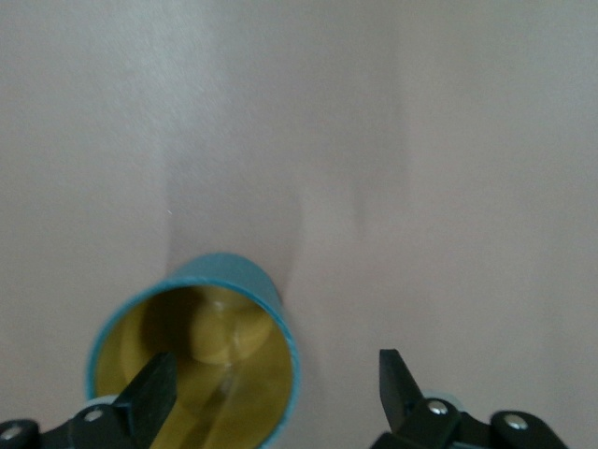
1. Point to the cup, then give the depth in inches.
(201, 361), 9.0 in
